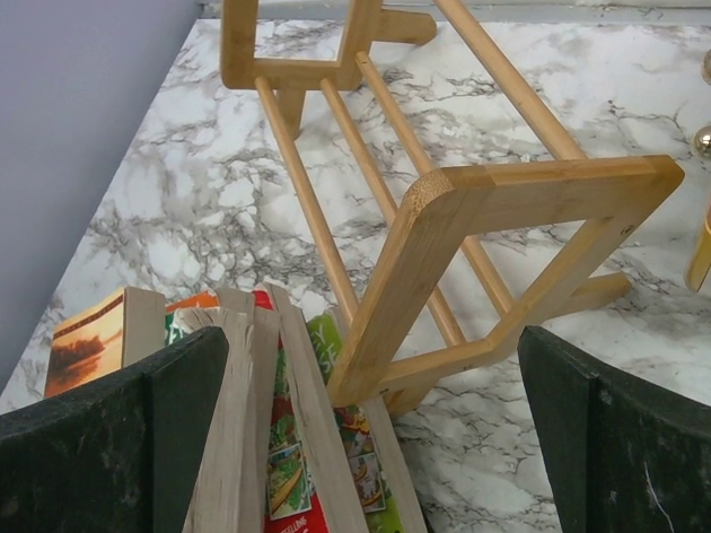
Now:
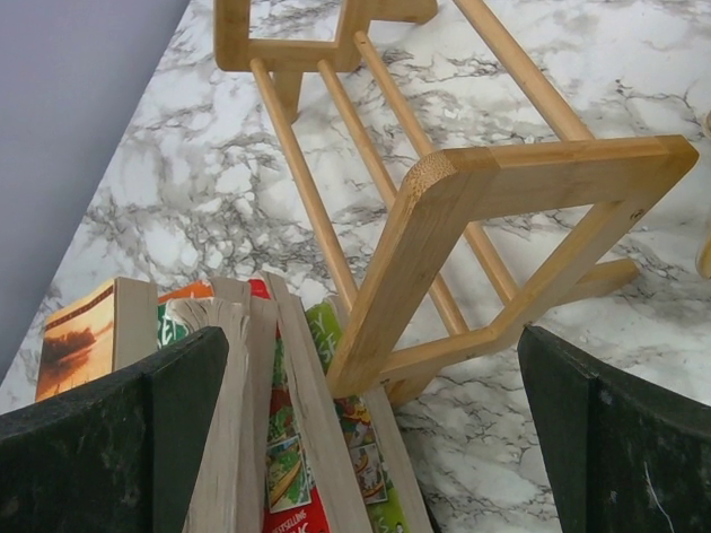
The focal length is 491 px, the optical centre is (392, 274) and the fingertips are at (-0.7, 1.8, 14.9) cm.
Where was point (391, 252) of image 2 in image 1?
[392, 264]
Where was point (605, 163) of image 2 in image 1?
[595, 181]
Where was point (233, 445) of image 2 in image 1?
[236, 452]
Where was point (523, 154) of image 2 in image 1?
[517, 172]
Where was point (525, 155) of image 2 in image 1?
[519, 173]
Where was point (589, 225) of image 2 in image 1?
[582, 240]
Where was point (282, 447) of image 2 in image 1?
[283, 455]
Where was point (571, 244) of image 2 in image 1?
[565, 258]
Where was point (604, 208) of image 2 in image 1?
[595, 224]
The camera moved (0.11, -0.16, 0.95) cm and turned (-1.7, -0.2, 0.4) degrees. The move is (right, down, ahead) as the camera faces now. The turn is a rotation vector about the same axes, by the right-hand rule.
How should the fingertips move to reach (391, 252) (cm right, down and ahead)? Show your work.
In image 1: (392, 264)
Lens distortion: small
With the camera's turn undone = (392, 264) rotated by (1.7, 0.2, -0.4) degrees = (394, 249)
Disparity in x = 394 - 391 = 3 px, too small to triangulate
Depth by eye ~ 19.1 cm
Right of the camera = (x - centre x) * depth / focal length = (391 - 392) * 19.1 / 491 = 0.0 cm
Down from the camera = (y - centre y) * depth / focal length = (252 - 274) * 19.1 / 491 = -0.9 cm
From the fingertips = (right, down, depth) - fingertips = (0.0, -0.9, 19.1) - (-0.7, 1.8, 14.9) = (0.7, -2.7, 4.2) cm
If I closed now, would that point be between the fingertips? no
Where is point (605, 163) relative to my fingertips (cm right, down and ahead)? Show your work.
In image 1: (595, 181)
Lens distortion: small
With the camera's turn undone = (595, 181) rotated by (1.7, 0.2, -0.4) degrees = (598, 164)
Disparity in x = 598 - 605 = -7 px, too small to triangulate
Depth by eye ~ 19.5 cm
Right of the camera = (x - centre x) * depth / focal length = (605 - 392) * 19.5 / 491 = 8.5 cm
Down from the camera = (y - centre y) * depth / focal length = (163 - 274) * 19.5 / 491 = -4.4 cm
From the fingertips = (right, down, depth) - fingertips = (8.5, -4.4, 19.5) - (-0.7, 1.8, 14.9) = (9.2, -6.2, 4.6) cm
If I closed now, would that point be between the fingertips? no
